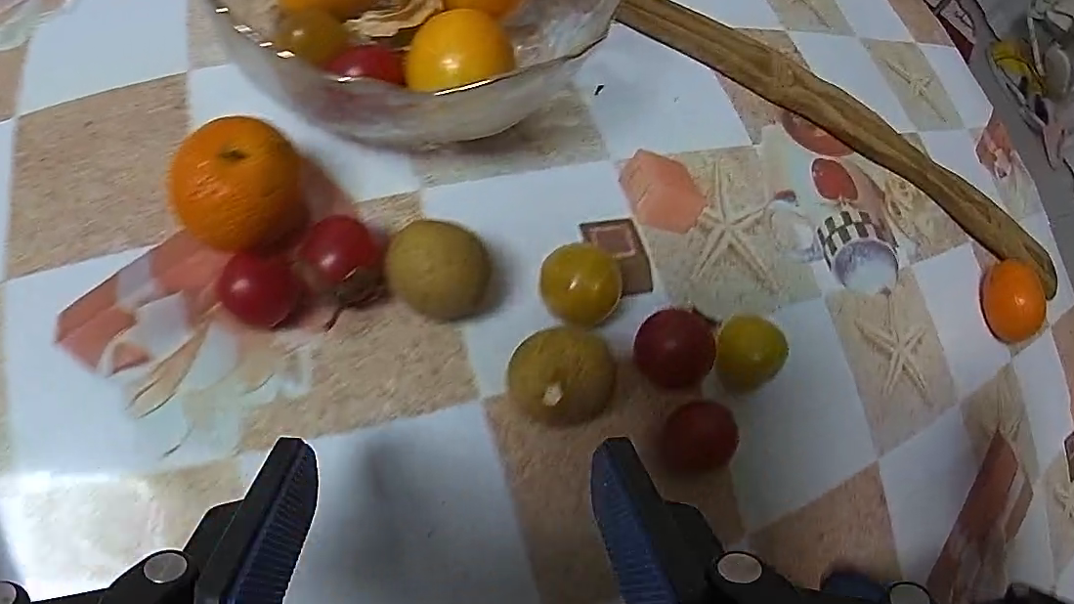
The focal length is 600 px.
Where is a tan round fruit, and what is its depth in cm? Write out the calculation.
Position in the image: (439, 264)
Edges: (385, 259), (489, 280)
Span in pixels = sqrt((489 - 385)**2 + (280 - 259)**2) = 106 px
Actual span ~ 2.6 cm
Depth = focal length * actual span / span in pixels = 600 * 2.6 / 106 = 14.7 cm
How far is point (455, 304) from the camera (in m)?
0.149
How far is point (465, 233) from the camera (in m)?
0.150
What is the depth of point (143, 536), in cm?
13.1
